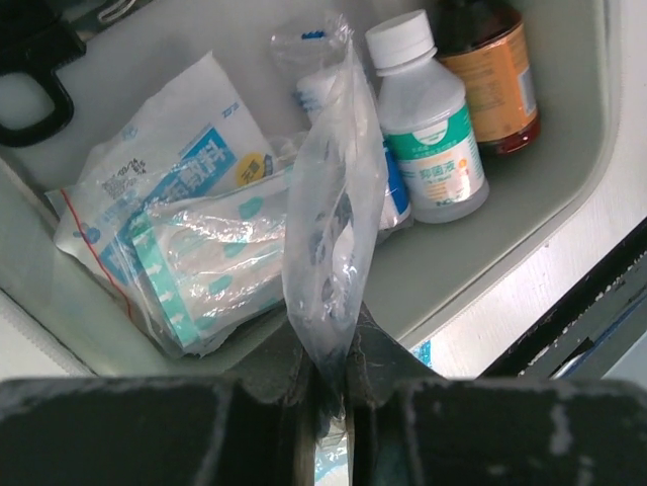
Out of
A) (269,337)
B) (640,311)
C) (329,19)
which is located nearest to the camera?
(269,337)

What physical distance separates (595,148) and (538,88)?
0.044 m

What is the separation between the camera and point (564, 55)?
0.687 ft

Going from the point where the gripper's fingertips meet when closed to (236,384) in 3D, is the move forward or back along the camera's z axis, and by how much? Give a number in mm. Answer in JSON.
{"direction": "back", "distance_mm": 110}

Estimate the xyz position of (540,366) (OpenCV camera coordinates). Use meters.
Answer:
(0.211, 0.120, 0.415)

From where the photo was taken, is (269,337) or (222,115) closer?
(269,337)

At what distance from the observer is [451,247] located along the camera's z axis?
0.223 m

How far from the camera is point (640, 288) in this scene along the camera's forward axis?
1.503 feet

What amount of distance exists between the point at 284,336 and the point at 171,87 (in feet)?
0.391

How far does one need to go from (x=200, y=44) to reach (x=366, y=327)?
5.69 inches

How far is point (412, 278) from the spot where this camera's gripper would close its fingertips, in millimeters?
80

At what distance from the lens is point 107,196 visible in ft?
0.560

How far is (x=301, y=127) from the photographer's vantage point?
0.211 m

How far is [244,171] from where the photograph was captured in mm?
193

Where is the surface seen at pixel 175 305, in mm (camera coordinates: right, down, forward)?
(-66, 28, 196)

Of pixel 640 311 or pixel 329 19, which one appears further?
pixel 640 311

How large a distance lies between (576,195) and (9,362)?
285 mm

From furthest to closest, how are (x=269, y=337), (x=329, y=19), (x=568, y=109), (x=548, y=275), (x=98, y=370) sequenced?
(x=548, y=275)
(x=568, y=109)
(x=329, y=19)
(x=98, y=370)
(x=269, y=337)

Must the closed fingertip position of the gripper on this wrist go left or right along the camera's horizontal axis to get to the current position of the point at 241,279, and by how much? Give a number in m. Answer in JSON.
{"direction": "left", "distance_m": 0.042}

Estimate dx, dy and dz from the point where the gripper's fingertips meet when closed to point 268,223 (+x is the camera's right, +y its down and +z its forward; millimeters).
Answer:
(-29, -28, 59)

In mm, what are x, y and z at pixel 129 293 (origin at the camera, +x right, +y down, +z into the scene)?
(-82, 21, 187)

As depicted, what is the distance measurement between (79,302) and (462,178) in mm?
176

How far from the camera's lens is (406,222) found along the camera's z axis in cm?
23.0

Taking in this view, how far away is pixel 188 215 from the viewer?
0.188 m

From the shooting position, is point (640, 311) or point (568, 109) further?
point (640, 311)

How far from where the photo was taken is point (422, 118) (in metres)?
0.201

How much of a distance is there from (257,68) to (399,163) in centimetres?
8.2
